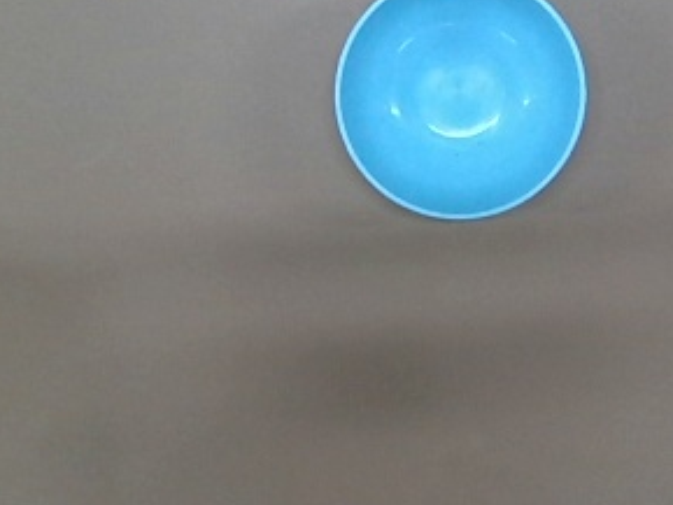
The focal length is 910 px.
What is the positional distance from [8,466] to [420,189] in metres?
0.328

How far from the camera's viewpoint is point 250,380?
58.3cm

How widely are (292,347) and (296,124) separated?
140 millimetres

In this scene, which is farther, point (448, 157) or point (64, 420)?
point (64, 420)

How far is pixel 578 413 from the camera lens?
56.4 centimetres

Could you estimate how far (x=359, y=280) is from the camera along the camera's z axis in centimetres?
56.0

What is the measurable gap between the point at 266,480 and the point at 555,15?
1.123 feet

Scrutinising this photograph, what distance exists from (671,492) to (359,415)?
0.206m

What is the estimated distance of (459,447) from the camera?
0.578 metres

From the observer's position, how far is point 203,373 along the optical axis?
0.585m

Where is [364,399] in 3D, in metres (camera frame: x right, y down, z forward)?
(0.019, 0.092, 0.577)

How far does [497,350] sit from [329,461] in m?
0.130

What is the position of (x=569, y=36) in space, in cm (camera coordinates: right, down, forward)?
(12.6, -11.7, 47.1)

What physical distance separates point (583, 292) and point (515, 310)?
43mm

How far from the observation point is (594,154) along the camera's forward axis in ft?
1.725

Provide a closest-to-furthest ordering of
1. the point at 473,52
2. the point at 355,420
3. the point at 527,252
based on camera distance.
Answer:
the point at 473,52 → the point at 527,252 → the point at 355,420

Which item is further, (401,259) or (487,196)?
(401,259)

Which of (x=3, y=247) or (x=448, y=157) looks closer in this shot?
(x=448, y=157)

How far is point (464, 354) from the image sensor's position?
0.563 metres

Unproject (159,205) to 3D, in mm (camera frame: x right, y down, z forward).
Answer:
(-106, -29, 563)

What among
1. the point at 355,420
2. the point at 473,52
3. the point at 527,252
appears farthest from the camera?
the point at 355,420

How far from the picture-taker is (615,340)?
21.66 inches

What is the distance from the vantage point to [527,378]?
56.2cm
